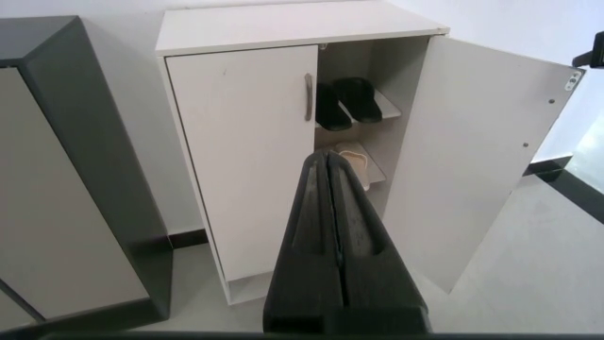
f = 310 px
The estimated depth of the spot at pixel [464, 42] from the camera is 53.3 centimetres.
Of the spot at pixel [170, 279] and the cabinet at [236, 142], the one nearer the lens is the cabinet at [236, 142].
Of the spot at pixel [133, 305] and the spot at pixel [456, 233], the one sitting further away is the spot at pixel [133, 305].
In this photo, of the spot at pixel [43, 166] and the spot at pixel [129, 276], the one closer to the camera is the spot at pixel [43, 166].
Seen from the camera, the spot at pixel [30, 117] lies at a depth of 47.0 centimetres.
